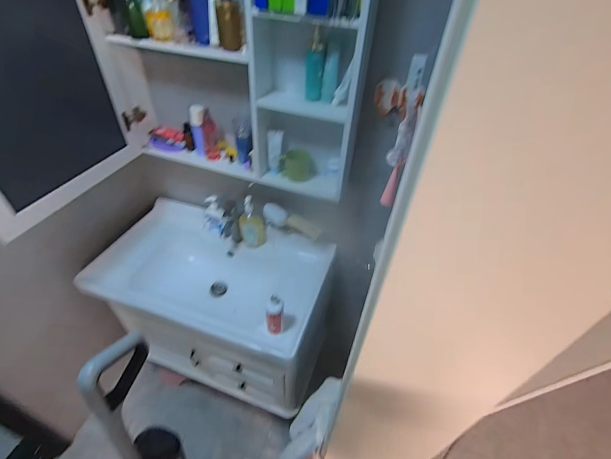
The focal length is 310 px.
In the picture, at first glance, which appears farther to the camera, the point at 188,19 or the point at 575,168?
the point at 188,19

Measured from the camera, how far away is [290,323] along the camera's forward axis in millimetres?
1070

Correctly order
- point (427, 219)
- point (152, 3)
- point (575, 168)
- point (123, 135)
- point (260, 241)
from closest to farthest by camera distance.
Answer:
point (575, 168) < point (427, 219) < point (152, 3) < point (123, 135) < point (260, 241)

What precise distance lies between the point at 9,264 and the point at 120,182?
0.488m

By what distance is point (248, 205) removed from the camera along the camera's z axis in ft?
3.981

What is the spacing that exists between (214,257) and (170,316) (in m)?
0.299

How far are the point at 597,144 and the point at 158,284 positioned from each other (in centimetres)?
135.9

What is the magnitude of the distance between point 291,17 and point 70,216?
45.32 inches

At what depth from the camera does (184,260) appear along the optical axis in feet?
4.274

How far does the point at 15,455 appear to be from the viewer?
151.7 centimetres

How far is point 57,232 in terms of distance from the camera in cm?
123.6

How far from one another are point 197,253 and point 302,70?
0.821 m

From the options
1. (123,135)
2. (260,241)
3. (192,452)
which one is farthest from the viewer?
(192,452)

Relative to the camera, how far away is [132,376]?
0.689 m

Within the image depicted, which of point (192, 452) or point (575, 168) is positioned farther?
point (192, 452)

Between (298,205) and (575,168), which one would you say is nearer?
(575,168)

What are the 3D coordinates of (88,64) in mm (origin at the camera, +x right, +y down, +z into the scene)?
(-604, -457, 873)

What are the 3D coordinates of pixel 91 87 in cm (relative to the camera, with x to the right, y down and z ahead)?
(-61.3, -40.7, 89.8)

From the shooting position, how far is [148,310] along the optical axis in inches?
50.64

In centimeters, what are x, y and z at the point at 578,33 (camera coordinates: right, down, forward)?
(44.4, -31.8, 51.1)

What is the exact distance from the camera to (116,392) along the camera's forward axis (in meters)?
0.662

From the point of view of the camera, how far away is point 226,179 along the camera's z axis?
127.5 cm

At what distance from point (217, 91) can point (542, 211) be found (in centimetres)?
101.4
